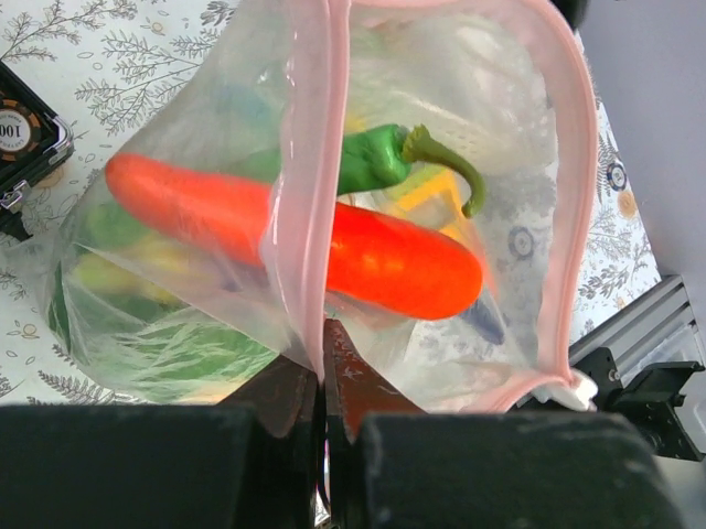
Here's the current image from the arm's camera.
the spot at pixel column 81, row 110 distance from viewpoint (millimetres):
348
measured depth of the spot at pixel column 9, row 309 (millimetres):
310
the spot at pixel column 685, row 371 z distance from camera (millimetres):
454
the spot at pixel column 665, row 31 distance from lens (millimetres):
617
